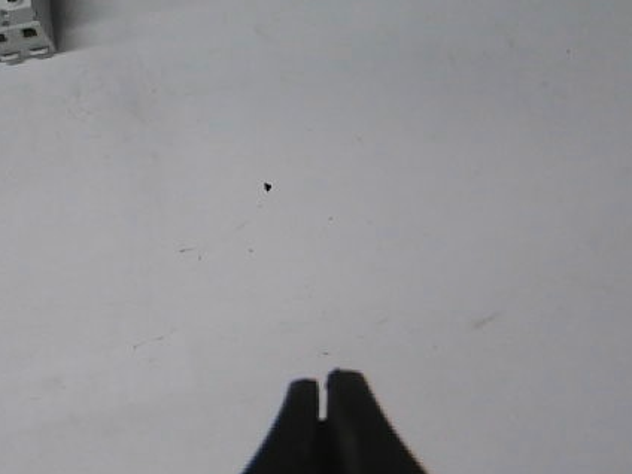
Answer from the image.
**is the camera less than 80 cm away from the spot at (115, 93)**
Yes

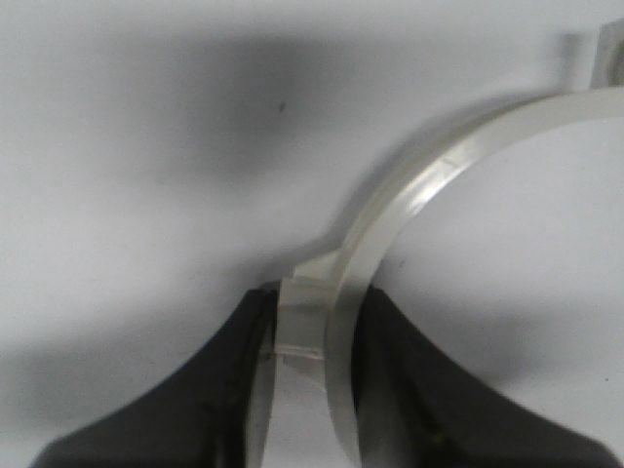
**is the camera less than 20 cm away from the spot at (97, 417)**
Yes

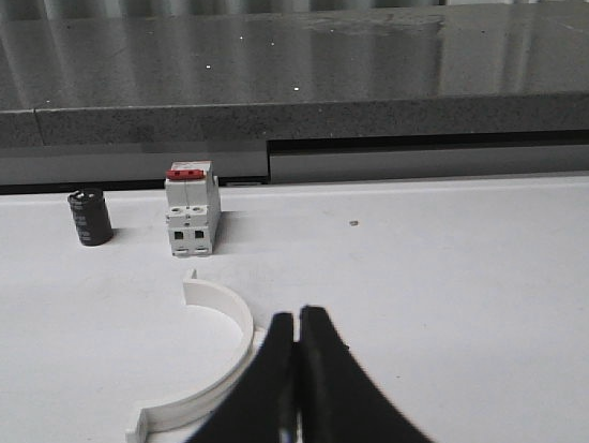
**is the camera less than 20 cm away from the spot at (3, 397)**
No

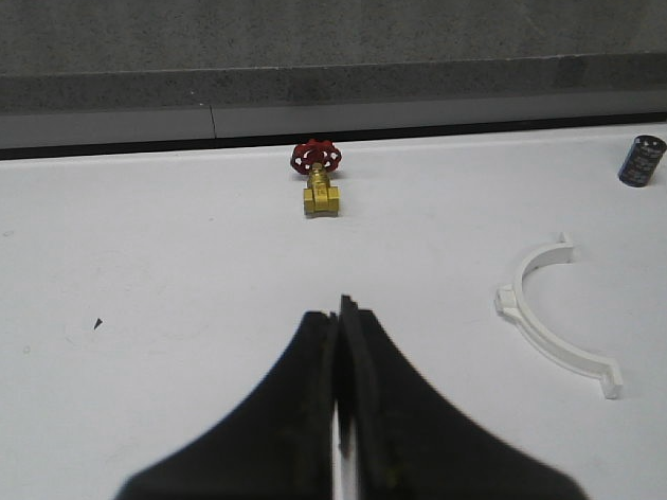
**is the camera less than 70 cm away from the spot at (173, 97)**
Yes

